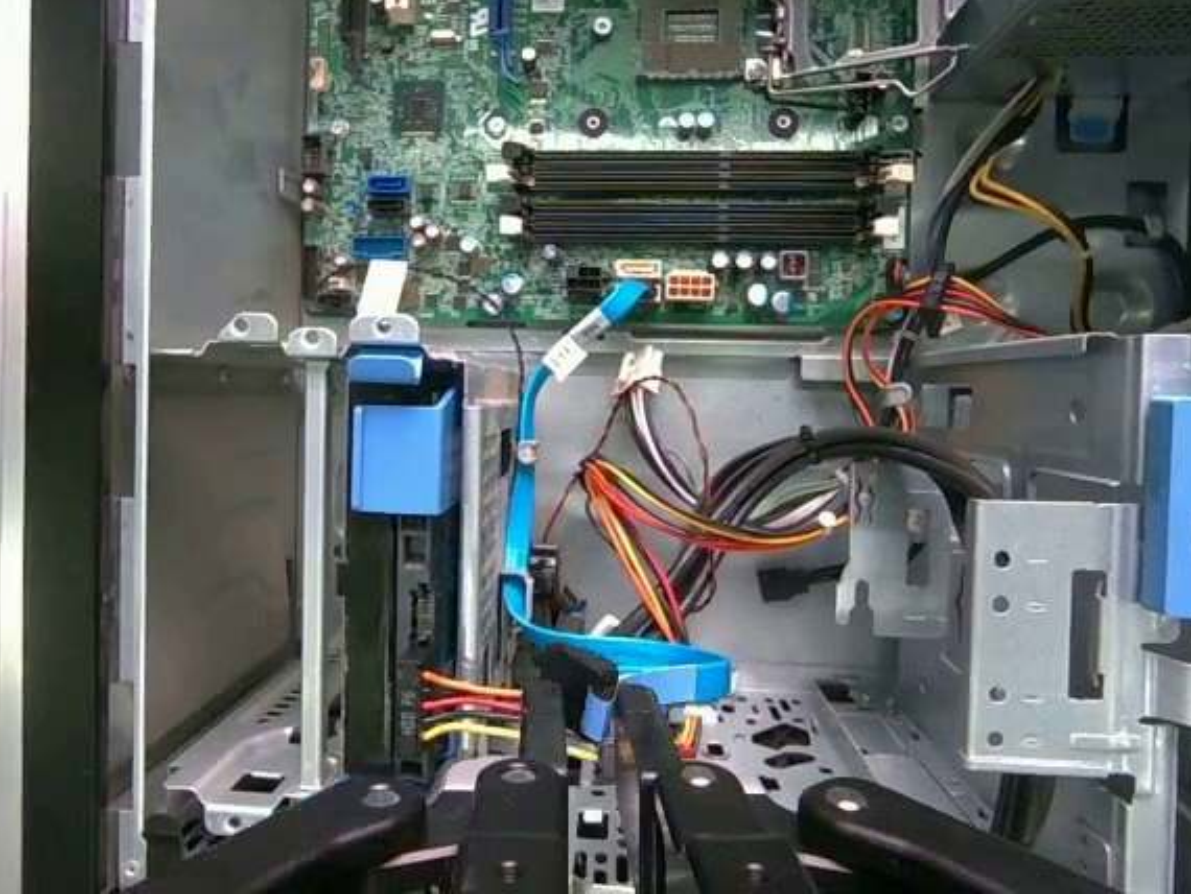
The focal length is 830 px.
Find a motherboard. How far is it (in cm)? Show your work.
Position in the image: (550, 115)
Edges: (308, 109), (912, 109)
Size in pixels = 912 - 308 = 604 px
True size ≈ 24.0 cm
Depth = focal length * true size / size in pixels = 830 * 24.0 / 604 = 33.0 cm
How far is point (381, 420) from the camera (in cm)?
19.8
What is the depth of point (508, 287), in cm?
32.7
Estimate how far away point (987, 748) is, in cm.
18.0
